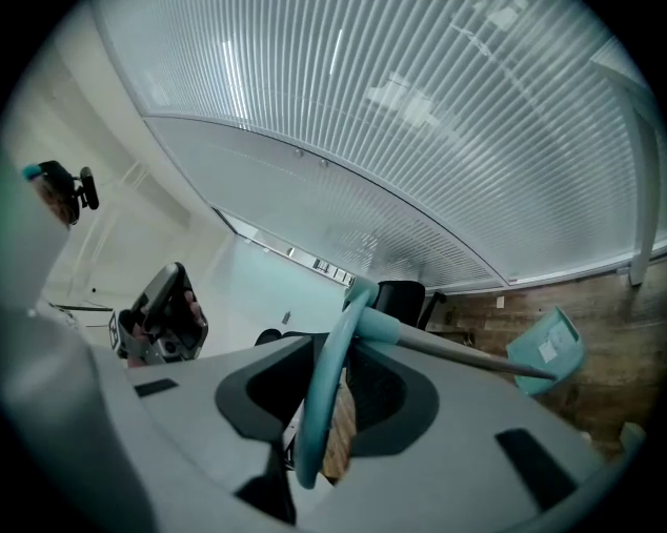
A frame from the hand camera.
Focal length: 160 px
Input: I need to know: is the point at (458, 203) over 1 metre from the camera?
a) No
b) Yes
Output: a
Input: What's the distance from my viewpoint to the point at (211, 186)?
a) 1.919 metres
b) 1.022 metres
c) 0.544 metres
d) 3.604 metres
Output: b
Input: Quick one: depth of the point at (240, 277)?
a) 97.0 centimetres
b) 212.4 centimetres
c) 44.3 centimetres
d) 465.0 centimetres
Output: b
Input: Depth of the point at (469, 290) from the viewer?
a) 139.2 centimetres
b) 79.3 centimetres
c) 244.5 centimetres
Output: b
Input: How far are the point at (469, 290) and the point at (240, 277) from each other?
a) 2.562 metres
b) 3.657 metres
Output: a
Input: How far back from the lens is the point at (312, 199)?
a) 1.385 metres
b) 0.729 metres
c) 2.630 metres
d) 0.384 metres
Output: b
